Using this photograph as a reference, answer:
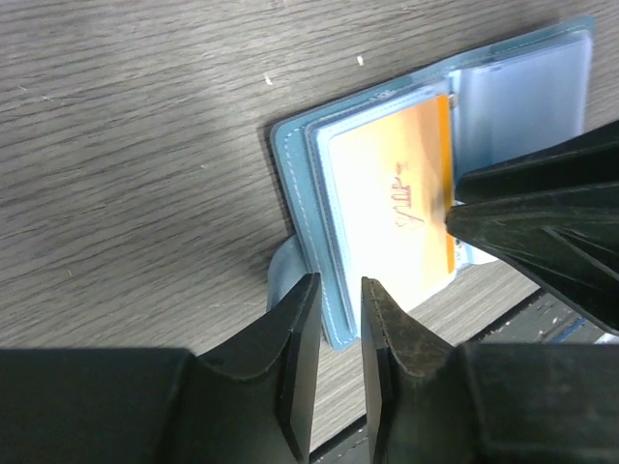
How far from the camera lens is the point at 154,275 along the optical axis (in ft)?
0.440

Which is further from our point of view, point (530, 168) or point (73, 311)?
point (530, 168)

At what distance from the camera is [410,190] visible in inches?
6.34

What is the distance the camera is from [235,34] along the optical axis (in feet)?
0.392

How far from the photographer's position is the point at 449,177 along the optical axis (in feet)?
0.556

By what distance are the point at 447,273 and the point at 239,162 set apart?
111mm

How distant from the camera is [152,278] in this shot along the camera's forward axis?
0.134 meters

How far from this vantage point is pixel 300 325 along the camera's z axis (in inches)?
3.79

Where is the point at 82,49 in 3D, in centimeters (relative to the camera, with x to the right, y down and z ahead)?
(-5.4, -4.4, 10.5)

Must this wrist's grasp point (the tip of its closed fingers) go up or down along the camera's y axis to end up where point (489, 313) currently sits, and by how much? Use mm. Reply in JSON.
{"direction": "down", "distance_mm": 32}

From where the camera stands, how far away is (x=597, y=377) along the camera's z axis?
30 mm

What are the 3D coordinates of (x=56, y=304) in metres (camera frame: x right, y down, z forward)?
(-0.071, 0.020, 0.123)

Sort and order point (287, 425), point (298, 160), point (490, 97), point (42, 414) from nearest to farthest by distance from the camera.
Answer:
point (42, 414)
point (287, 425)
point (298, 160)
point (490, 97)

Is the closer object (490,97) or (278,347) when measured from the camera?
(278,347)

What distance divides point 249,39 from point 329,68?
2.8cm

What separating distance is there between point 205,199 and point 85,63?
4.7 centimetres

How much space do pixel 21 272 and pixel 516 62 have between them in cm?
18.5

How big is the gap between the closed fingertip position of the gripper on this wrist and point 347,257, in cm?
1.3

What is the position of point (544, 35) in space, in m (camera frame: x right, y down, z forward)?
(0.104, -0.087, 0.175)

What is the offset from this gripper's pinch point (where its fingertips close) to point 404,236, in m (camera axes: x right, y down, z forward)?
(0.029, -0.017, 0.019)

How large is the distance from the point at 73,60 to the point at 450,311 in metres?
0.200

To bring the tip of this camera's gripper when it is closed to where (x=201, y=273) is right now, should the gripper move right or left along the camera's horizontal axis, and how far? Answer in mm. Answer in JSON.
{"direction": "left", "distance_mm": 45}

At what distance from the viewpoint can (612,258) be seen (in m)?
0.138

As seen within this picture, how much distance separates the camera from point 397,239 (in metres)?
0.166

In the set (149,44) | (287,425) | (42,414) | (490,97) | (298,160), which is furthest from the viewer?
(490,97)
